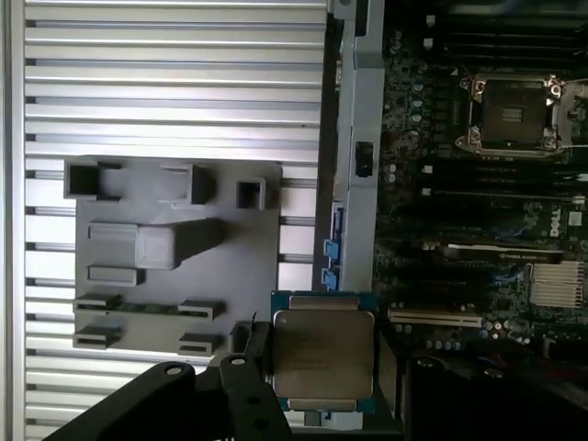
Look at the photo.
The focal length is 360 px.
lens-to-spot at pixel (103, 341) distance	36.9 cm
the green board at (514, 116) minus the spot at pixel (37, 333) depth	-6.3 cm
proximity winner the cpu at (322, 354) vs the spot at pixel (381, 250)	the cpu at (322, 354)
